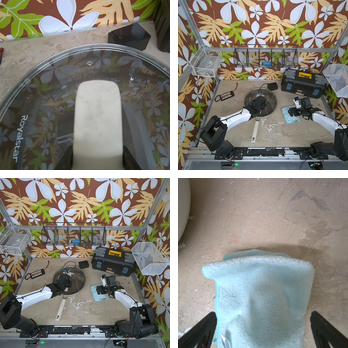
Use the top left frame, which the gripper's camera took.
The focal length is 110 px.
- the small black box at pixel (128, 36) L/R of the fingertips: Right
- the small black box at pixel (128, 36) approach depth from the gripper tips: 26.7 cm
